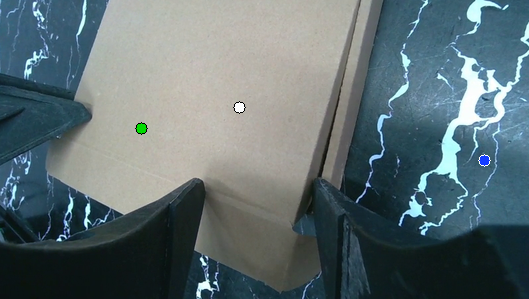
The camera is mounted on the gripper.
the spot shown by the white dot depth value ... 0.154 m
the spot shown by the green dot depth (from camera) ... 0.183 m
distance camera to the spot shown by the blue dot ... 0.145 m
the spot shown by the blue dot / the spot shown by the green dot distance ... 0.196 m
